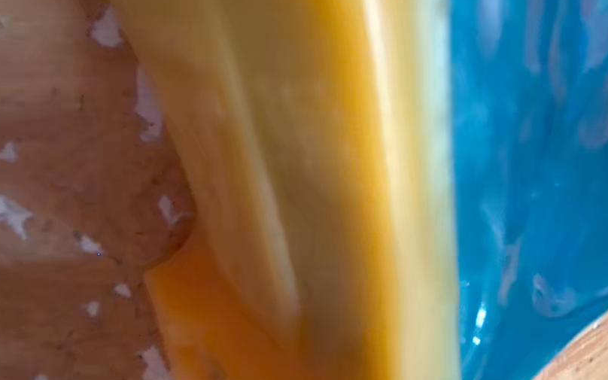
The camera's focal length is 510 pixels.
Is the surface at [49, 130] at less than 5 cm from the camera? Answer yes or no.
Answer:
No
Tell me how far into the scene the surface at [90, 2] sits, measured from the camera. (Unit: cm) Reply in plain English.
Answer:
From the lens, the surface at [90, 2] is about 9.2 cm away.
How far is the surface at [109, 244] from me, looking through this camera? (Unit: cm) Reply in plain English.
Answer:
The distance from the camera to the surface at [109, 244] comes out to 10.3 cm.
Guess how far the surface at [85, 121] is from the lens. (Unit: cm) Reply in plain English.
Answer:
The z-distance from the camera to the surface at [85, 121] is 9.6 cm.
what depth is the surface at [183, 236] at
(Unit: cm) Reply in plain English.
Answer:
The estimated depth of the surface at [183, 236] from the camera is 11.1 cm.
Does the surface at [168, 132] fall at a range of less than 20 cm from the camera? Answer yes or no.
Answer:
Yes
